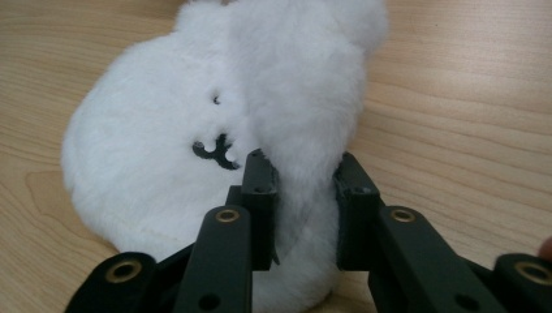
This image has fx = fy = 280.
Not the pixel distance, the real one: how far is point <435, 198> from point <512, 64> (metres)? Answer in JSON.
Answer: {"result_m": 0.085}
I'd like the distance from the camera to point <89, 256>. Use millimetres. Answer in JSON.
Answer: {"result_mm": 117}
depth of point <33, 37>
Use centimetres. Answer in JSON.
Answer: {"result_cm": 25.2}
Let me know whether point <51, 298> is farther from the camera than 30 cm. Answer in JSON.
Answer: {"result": false}
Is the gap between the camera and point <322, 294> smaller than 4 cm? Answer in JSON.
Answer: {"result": false}
